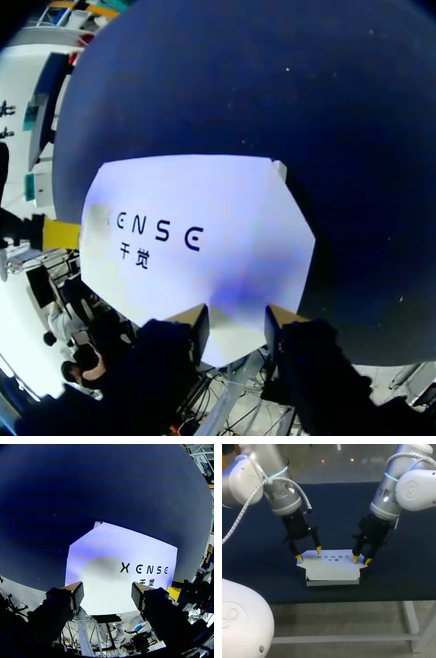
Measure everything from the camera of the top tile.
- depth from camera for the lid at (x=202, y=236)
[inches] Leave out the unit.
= 4.6
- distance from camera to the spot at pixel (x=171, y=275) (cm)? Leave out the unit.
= 12.4
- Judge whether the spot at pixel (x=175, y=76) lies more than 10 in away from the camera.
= no
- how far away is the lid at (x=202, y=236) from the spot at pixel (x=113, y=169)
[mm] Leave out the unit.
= 137
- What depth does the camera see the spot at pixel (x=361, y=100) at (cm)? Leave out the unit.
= 9.7
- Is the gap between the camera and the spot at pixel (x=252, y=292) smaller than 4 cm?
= no
